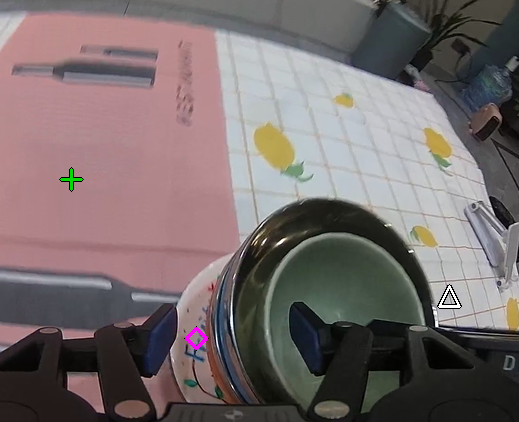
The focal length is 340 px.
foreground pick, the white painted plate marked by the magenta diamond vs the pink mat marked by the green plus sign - The white painted plate.
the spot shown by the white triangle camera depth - 37.4 cm.
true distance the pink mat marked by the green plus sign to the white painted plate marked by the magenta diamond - 17.5 cm.
